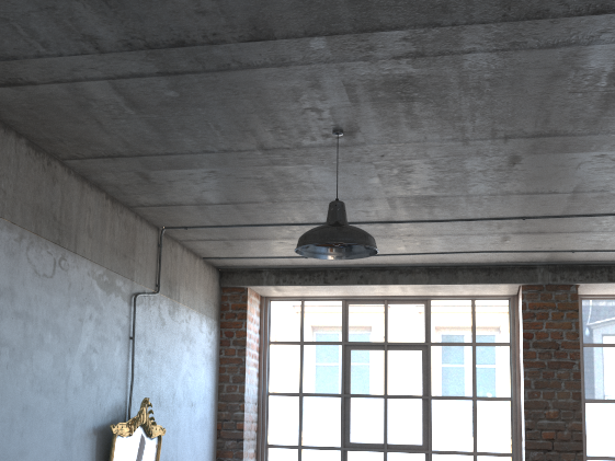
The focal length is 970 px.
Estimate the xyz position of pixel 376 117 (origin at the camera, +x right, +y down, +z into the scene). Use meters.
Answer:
(0.40, -0.66, 5.77)

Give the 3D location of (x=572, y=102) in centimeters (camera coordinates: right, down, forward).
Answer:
(144, -70, 551)

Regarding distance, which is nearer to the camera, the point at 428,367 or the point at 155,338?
the point at 155,338

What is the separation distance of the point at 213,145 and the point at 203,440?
464 cm

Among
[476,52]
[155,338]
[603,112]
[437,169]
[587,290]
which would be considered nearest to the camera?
[476,52]

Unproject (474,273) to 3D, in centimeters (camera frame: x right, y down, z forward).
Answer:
(173, 45, 1036)

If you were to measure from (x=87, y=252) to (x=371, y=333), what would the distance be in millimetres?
4931

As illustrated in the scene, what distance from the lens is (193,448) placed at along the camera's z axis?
9649 mm

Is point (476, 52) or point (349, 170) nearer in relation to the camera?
point (476, 52)

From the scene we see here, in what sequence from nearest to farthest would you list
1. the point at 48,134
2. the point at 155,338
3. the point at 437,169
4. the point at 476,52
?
the point at 476,52 < the point at 48,134 < the point at 437,169 < the point at 155,338

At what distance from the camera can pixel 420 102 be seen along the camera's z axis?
551 centimetres

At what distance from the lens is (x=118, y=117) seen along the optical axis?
18.9ft

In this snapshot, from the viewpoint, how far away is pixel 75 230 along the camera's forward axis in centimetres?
686

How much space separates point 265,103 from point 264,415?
20.9 ft

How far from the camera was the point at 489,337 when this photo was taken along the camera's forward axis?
11059 millimetres

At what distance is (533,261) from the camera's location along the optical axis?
10.1m

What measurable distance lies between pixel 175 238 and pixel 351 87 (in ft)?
14.0

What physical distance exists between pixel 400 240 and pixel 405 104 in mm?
3720

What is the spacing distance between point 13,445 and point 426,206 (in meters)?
3.74

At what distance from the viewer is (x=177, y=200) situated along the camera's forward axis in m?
7.77

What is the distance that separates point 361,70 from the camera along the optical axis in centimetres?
505

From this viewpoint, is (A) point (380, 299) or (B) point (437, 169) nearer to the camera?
(B) point (437, 169)

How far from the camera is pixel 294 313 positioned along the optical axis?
37.7ft
